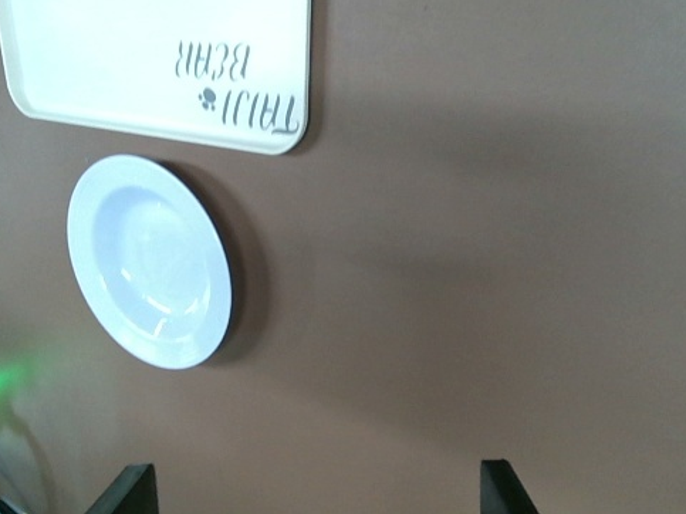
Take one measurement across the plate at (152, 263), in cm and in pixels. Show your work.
True span ~ 21.8 cm
Edges: (108, 158), (191, 367)
Span in the image = sqrt((191 - 108)**2 + (367 - 158)**2) = 225 px
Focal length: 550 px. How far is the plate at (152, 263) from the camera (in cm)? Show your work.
Distance from the camera = focal length * true span / span in the image = 550 * 21.8 / 225 = 53.3 cm
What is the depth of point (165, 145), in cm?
52.7
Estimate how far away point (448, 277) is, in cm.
43.1
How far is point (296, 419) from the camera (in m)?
0.554
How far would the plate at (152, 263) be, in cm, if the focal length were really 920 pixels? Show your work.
Distance from the camera = focal length * true span / span in the image = 920 * 21.8 / 225 = 89.1 cm
